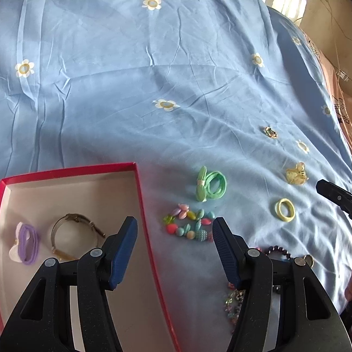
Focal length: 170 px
the depth at the metal watch at (74, 235)? Use a full sentence.
Answer: The metal watch at (74, 235) has a depth from the camera of 0.150 m.
Figure out the depth difference between the point at (298, 88) and the closer point at (153, 41)
Use a full sentence.
Answer: Depth-wise, the point at (298, 88) exceeds the point at (153, 41) by 0.113 m.
What's the distance to the red box at (139, 190) from the camera position? Use a full sentence.
Answer: The z-distance from the camera to the red box at (139, 190) is 0.175 m.
Does the point at (123, 209) lie farther from the camera than the point at (301, 176)? Return a boolean.
Answer: False
Which is the closer of the two, the point at (128, 244) or the point at (282, 242)? Use a full sentence.
Answer: Of the point at (128, 244) and the point at (282, 242), the lower depth value goes to the point at (128, 244).
